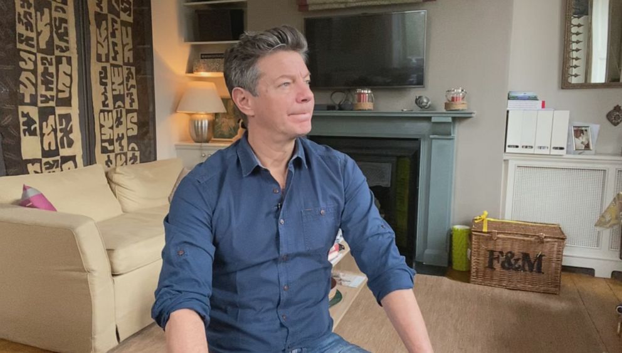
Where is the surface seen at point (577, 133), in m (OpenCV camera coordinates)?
(1.78, -0.29, 3.22)

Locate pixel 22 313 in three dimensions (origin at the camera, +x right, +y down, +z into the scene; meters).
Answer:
(-1.27, 0.60, 2.13)

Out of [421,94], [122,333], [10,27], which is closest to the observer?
[122,333]

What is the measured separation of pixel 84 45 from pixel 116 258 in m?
1.80

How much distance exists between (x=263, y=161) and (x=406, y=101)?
244 centimetres

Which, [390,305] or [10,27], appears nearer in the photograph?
[390,305]

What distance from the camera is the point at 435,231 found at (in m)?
3.35

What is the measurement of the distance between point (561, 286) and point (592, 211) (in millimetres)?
545

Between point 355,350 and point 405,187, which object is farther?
point 405,187

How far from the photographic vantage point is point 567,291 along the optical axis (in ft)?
9.61

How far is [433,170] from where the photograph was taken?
3.29 m

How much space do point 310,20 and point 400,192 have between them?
1.43m

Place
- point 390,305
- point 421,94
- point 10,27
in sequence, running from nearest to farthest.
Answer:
point 390,305, point 10,27, point 421,94

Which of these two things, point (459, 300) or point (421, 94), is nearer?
point (459, 300)

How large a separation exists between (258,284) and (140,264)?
1.41 m

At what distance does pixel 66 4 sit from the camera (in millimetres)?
3125

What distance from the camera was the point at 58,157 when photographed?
3.11 m

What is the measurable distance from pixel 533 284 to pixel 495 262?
252 millimetres

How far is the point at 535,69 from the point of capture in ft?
11.1

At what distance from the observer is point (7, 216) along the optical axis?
2070 millimetres

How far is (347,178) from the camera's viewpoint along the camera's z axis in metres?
1.22

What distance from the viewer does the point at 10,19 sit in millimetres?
2750

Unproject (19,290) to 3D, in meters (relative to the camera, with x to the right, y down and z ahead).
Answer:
(-1.28, 0.50, 2.11)
